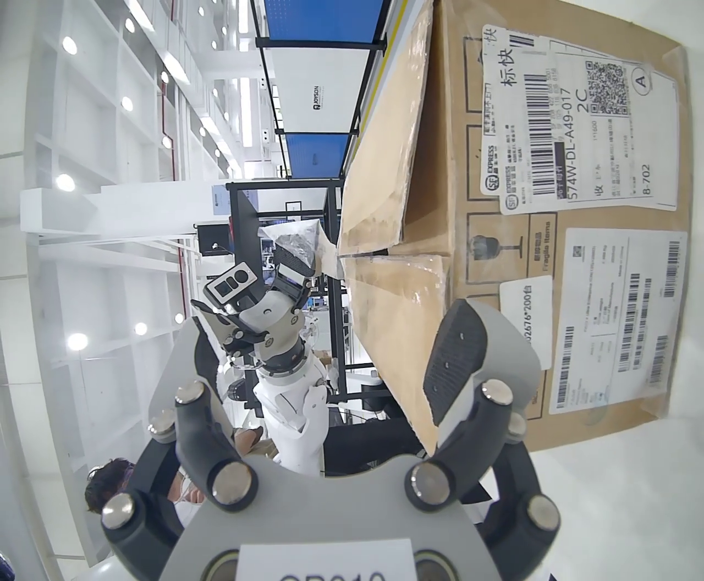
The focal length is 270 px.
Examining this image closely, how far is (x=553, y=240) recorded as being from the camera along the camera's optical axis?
0.425 feet

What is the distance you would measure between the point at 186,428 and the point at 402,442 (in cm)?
103.4

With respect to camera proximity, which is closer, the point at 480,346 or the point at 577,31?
the point at 480,346

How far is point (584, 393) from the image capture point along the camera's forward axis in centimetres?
14.6

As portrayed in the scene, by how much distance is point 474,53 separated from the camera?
0.112 meters

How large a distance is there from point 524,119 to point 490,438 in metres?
0.138

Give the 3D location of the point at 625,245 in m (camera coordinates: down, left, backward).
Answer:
(-0.024, -0.151, -0.132)

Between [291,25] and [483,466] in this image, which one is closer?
[483,466]

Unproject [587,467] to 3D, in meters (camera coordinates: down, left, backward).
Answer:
(0.148, -0.205, -0.208)

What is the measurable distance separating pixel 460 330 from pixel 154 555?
0.102 meters

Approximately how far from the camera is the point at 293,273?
288mm

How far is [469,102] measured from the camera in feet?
0.381

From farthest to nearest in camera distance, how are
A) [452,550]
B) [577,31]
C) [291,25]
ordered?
[291,25] → [577,31] → [452,550]

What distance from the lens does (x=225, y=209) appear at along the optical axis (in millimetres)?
3624

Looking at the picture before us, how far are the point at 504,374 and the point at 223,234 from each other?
13.380ft

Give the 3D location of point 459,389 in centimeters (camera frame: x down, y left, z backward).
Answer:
(2.9, -3.4, -7.8)

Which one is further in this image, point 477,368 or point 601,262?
point 601,262

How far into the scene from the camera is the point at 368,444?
3.018 feet

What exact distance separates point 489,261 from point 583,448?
21.4 cm

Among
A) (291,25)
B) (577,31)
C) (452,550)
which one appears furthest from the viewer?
(291,25)

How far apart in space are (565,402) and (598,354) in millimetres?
33

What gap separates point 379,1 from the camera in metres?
1.851

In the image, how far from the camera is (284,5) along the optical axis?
1.834 meters
